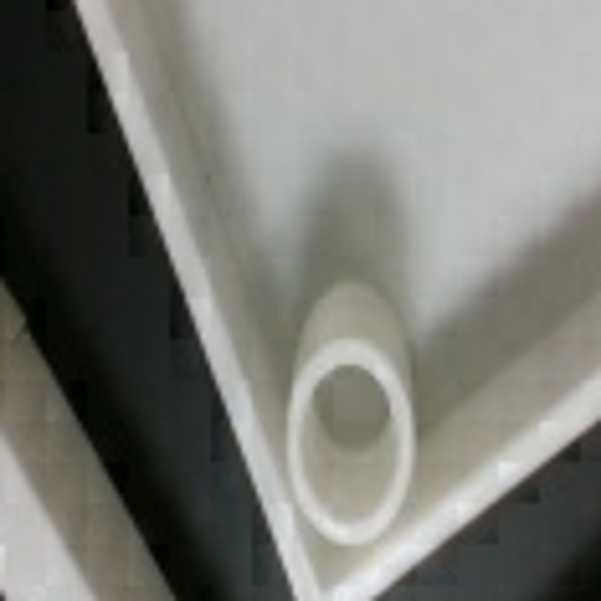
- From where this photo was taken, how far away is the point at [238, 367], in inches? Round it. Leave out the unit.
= 8
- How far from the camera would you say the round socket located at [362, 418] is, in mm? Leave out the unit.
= 233
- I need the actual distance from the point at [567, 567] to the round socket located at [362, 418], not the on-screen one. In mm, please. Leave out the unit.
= 66
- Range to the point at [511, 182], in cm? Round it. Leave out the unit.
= 21
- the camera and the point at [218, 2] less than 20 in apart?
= Yes
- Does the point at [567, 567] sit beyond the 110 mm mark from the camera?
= Yes
